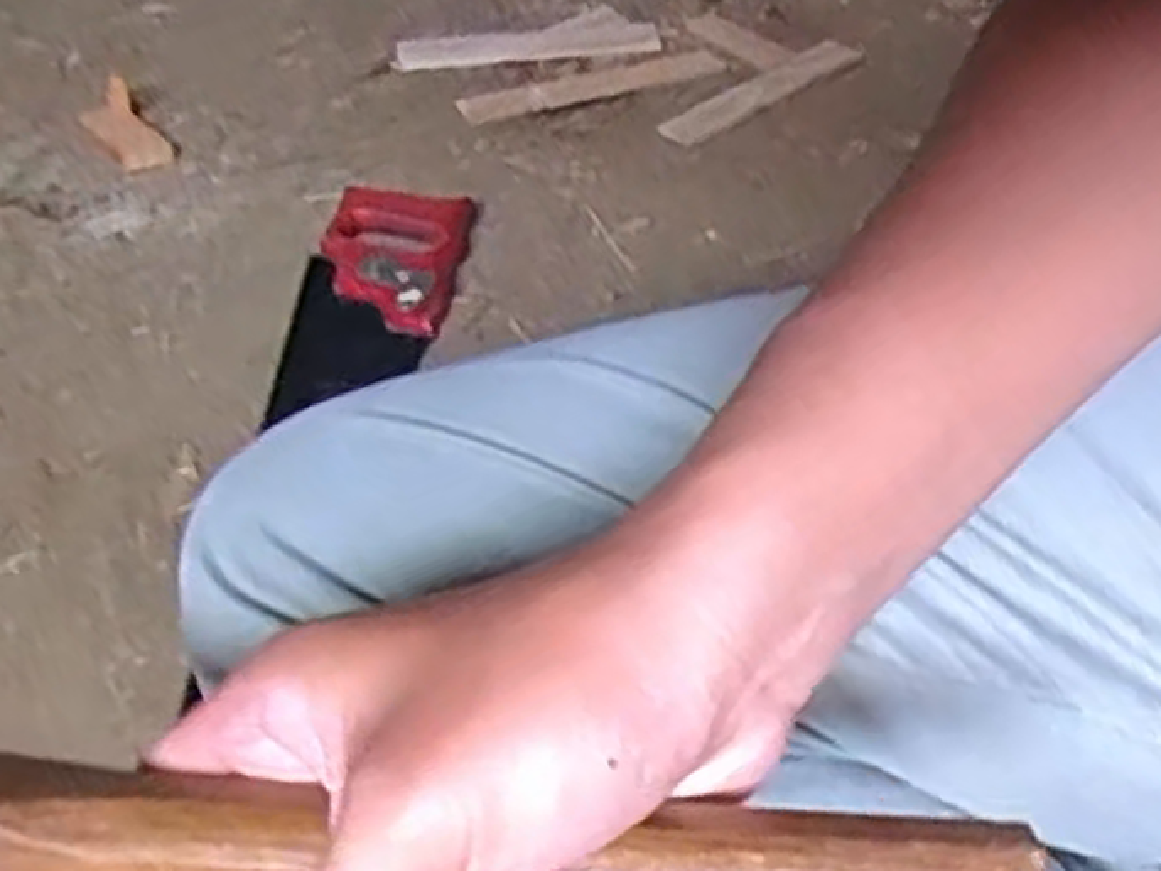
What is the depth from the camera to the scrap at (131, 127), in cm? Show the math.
Edge pixels: (108, 76), (173, 163)
Actual span parallel to the image plane ≈ 8.1 cm
Apparent span = √((173 − 108)² + (163 − 76)²) = 109 px
Focal length ≈ 1310 px
Distance = focal length × actual span / apparent span = 1310 × 8.1 / 109 = 97.3 cm
